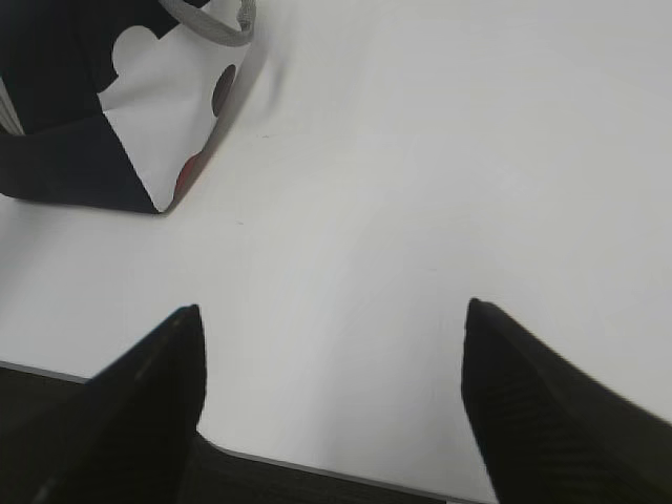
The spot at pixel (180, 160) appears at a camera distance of 41.5 centimeters.
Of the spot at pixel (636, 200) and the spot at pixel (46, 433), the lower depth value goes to the spot at pixel (46, 433).
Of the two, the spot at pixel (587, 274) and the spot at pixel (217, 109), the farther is the spot at pixel (217, 109).
